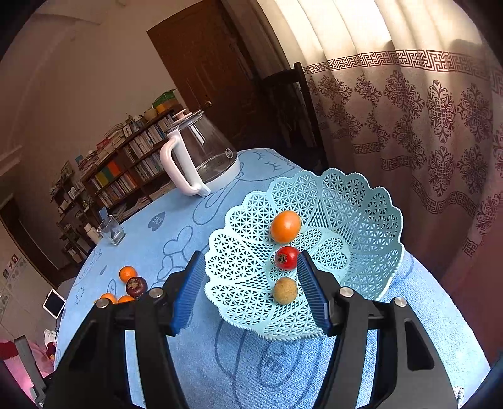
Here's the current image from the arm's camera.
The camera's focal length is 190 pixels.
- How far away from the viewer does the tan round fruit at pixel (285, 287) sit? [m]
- It's about 0.17 metres away.
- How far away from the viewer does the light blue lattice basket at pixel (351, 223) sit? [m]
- It's about 0.21 metres away.
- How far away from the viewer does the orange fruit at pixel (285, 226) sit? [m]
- It's about 0.23 metres away.
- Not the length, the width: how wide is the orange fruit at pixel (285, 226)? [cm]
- I'd estimate 4 centimetres.
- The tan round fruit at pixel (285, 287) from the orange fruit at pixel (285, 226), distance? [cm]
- roughly 8 centimetres
